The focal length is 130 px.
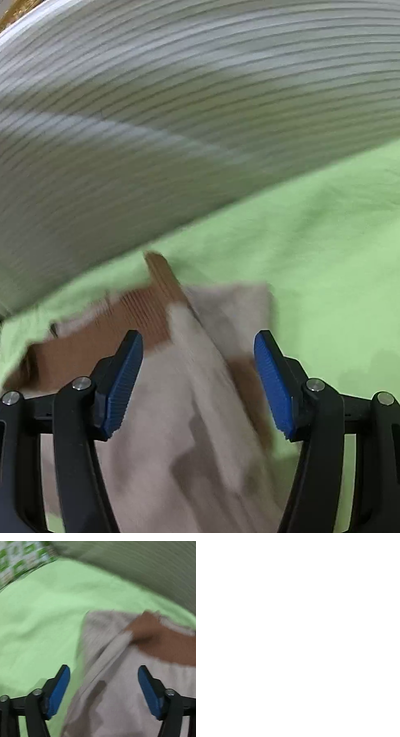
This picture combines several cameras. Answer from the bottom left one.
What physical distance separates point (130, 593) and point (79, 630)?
0.167 meters

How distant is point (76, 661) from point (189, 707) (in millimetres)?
164

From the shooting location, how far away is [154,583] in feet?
0.957

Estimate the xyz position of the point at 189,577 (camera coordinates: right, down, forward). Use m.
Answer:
(0.212, -0.141, 0.208)

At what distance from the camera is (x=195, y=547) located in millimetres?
142

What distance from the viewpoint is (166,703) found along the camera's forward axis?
0.222ft

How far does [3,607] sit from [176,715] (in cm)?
30.0

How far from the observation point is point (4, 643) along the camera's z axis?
177mm

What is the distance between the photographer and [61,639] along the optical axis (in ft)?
0.660

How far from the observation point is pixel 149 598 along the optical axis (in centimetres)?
29.8

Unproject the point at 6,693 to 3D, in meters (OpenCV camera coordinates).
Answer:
(-0.149, 0.092, 0.151)

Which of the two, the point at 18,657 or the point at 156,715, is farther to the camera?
the point at 18,657

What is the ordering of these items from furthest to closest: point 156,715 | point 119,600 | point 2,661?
point 119,600, point 2,661, point 156,715

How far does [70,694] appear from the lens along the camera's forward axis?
0.176 meters

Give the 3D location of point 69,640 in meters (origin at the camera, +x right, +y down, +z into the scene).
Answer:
(-0.047, 0.002, 0.205)

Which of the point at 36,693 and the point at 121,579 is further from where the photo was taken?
the point at 121,579

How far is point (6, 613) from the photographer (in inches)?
7.66

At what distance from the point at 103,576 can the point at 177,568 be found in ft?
0.607

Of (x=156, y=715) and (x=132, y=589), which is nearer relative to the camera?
(x=156, y=715)

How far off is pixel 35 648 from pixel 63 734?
5.54 inches

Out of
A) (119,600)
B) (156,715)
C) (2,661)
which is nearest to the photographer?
(156,715)

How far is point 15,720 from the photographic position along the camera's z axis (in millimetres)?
61

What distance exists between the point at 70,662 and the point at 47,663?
0.118ft
